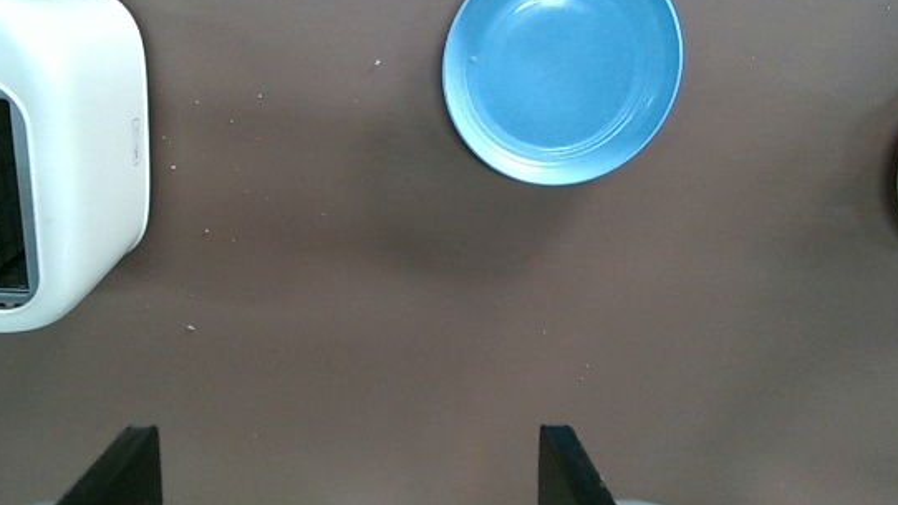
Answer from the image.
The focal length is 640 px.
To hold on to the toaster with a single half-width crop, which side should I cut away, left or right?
right
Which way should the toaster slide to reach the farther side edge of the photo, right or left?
right
